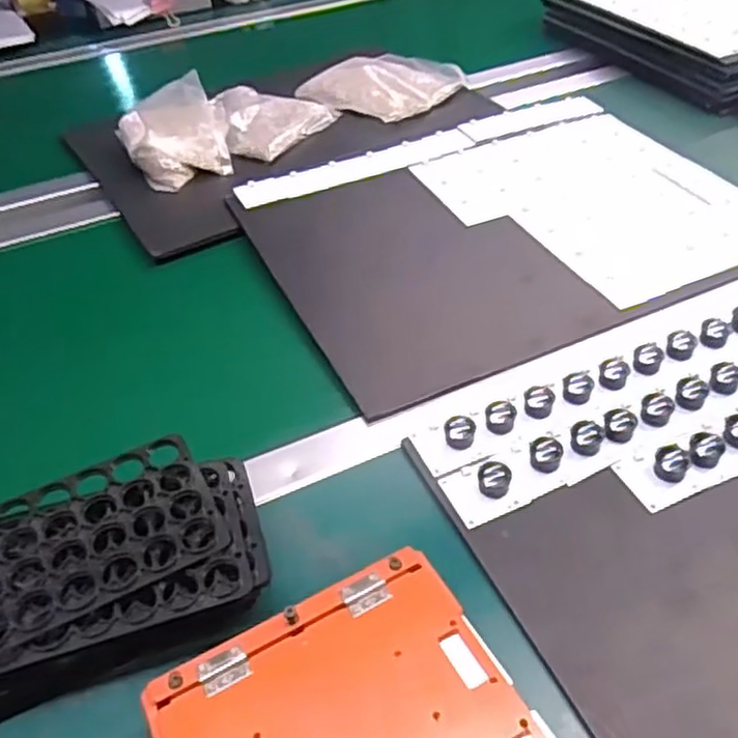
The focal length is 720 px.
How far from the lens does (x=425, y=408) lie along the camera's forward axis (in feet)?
1.801

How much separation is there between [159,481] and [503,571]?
222mm

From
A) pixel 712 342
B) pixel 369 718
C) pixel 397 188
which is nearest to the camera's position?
pixel 369 718

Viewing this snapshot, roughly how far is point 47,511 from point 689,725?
385 mm

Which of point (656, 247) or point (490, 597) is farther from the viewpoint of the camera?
point (656, 247)

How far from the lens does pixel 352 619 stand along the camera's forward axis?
0.393 meters

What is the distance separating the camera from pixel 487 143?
0.829 metres

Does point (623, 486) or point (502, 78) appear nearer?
point (623, 486)

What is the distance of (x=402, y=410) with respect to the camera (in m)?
0.553

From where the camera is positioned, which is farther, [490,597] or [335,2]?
[335,2]

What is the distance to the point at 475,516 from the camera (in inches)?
18.60

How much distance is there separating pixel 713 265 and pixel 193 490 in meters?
0.497

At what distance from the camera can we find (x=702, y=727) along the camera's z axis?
0.382 m

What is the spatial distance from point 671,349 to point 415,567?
290 mm

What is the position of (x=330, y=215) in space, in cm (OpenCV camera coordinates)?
(-4.1, -16.3, 76.7)

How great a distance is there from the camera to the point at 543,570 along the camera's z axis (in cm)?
44.8

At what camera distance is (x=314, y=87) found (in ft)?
3.111

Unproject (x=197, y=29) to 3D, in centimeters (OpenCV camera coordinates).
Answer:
(-30.6, -60.5, 129.1)

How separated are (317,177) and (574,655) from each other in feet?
1.819

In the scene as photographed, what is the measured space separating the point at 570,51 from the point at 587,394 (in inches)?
26.43

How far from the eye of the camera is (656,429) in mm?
520

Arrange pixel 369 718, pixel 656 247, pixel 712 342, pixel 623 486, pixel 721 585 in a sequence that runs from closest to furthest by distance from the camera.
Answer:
pixel 369 718 → pixel 721 585 → pixel 623 486 → pixel 712 342 → pixel 656 247

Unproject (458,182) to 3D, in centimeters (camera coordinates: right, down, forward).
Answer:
(9.6, -20.0, 77.8)
